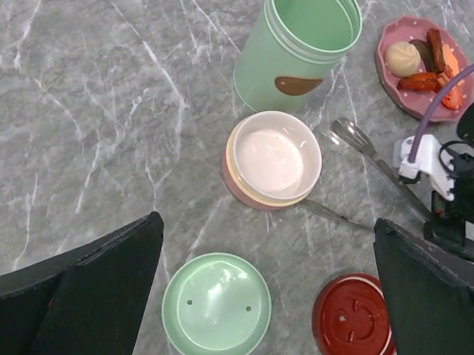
Does the tall green container near 307,27 lie left or right of the jaws? right
How far is it, along the gripper's heading, from the fingertips to the red lid near 351,326? 7 centimetres
Is the green lid near 217,300 less than 50 centimetres away from the gripper tips or not? yep
Relative to where the hand is now, is the red lid near 351,326 left or right? right
If we only count the gripper's forward direction, how far is the tall green container near 307,27 from the fingertips? 36 centimetres
